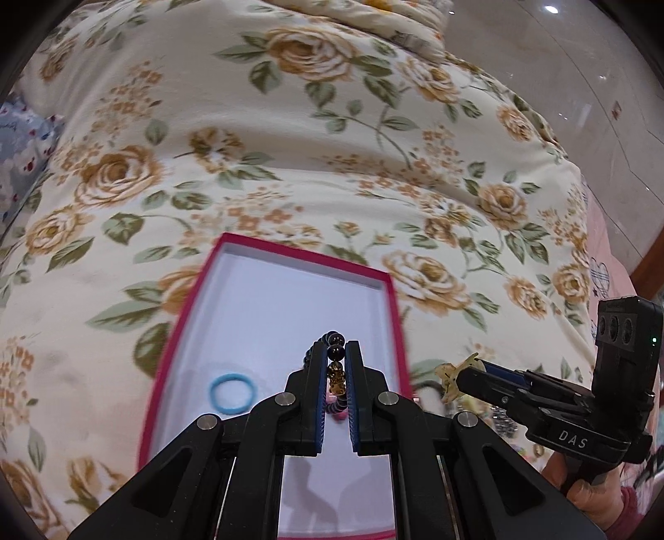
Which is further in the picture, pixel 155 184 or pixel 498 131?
pixel 498 131

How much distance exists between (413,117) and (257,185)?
0.338m

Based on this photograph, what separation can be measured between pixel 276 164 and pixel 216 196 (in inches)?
5.11

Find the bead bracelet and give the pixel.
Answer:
(335,353)

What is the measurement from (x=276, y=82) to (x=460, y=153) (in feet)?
1.384

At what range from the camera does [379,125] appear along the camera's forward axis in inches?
16.51

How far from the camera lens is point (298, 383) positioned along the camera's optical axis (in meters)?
0.093

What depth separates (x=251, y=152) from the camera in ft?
1.272

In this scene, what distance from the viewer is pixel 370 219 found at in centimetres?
41.3

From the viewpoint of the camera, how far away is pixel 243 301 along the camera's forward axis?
0.830 feet

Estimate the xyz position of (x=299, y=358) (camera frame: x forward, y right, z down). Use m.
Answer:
(0.233, -0.034, 0.070)

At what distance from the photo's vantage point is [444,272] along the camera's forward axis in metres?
0.383

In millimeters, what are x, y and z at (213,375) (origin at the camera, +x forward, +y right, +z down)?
(192, -106, 78)

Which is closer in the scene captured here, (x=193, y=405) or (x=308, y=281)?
(x=193, y=405)

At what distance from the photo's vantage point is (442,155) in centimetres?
47.8

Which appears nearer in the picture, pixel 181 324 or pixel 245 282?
pixel 181 324

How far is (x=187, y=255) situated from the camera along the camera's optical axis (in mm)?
273

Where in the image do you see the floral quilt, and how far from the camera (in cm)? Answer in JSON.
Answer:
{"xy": [290, 145], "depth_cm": 39.9}

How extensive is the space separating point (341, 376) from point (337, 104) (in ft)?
1.481
